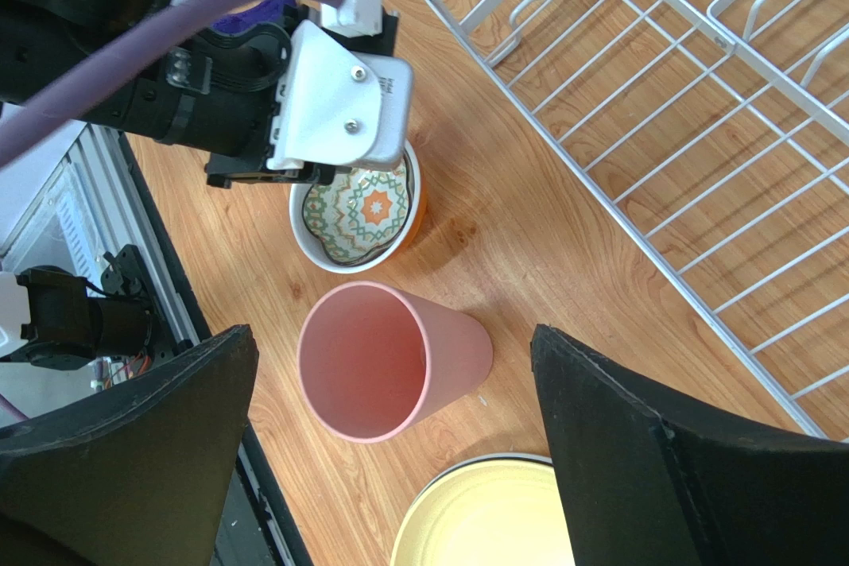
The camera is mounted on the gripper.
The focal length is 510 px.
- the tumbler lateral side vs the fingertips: Left
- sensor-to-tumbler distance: 34.2 cm
